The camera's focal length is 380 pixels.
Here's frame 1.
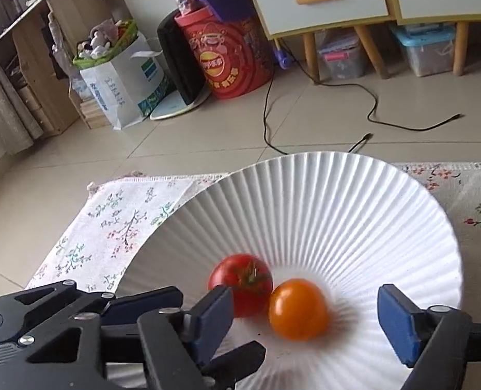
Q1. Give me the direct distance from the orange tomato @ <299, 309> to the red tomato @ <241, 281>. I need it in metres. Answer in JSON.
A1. {"answer_m": 0.038}

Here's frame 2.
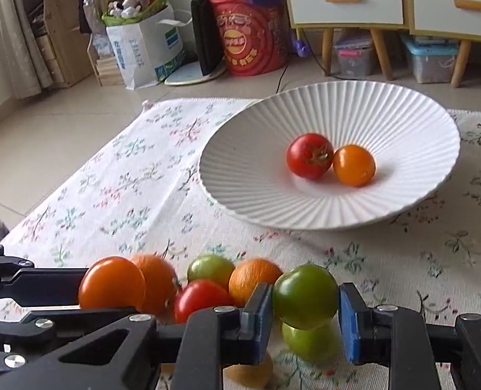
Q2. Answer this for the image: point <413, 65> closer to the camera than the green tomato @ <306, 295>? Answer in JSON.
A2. {"answer": false}

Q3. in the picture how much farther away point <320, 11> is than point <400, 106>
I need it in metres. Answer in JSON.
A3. {"answer_m": 0.753}

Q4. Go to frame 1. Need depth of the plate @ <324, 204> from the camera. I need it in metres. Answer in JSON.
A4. {"answer_m": 0.239}

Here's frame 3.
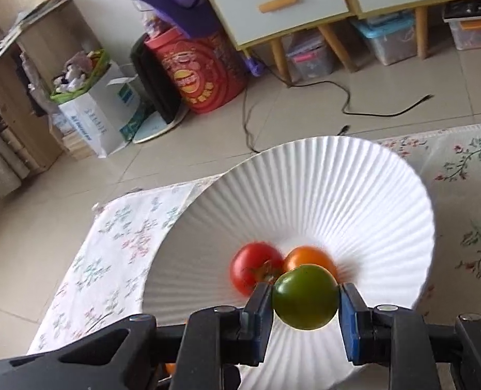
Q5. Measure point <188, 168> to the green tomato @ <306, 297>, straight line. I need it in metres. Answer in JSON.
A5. {"answer_m": 1.059}

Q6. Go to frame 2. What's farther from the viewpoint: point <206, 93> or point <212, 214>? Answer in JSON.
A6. {"answer": "point <206, 93>"}

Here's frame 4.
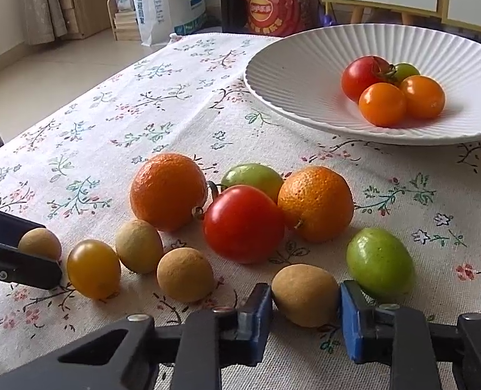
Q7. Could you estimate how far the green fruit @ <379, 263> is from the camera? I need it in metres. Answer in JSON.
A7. {"answer_m": 0.144}

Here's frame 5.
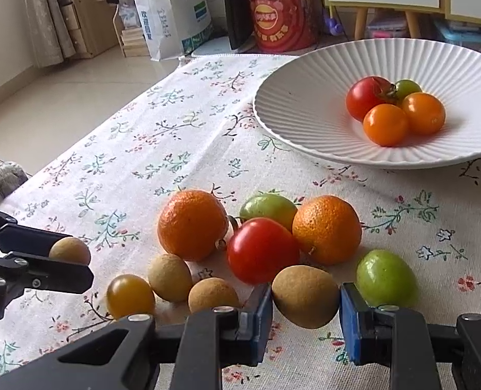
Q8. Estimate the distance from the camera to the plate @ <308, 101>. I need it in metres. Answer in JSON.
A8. {"answer_m": 0.299}

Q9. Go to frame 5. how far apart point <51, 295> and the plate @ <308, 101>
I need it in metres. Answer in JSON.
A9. {"answer_m": 0.242}

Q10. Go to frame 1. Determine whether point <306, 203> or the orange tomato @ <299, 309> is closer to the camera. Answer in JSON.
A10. {"answer": "orange tomato @ <299, 309>"}

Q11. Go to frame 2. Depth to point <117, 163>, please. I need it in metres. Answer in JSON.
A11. {"answer_m": 0.441}

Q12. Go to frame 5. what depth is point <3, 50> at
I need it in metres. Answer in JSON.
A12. {"answer_m": 1.818}

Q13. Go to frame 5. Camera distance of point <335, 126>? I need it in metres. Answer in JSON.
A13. {"answer_m": 0.279}

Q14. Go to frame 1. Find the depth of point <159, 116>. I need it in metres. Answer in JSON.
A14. {"answer_m": 1.448}

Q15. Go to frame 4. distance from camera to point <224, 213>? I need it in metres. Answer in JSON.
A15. {"answer_m": 0.172}

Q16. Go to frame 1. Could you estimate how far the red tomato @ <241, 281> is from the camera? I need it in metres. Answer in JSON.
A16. {"answer_m": 0.207}

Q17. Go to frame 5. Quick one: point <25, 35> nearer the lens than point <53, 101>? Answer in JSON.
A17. {"answer": false}

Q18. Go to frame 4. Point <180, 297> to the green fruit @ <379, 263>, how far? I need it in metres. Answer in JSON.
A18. {"answer_m": 0.086}

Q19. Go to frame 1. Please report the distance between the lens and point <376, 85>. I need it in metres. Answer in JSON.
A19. {"answer_m": 1.010}

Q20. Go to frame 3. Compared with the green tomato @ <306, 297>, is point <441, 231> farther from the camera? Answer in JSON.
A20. {"answer": true}

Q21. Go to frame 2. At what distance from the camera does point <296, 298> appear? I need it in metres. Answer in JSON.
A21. {"answer_m": 0.133}

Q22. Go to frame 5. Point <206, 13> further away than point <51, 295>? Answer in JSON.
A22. {"answer": true}

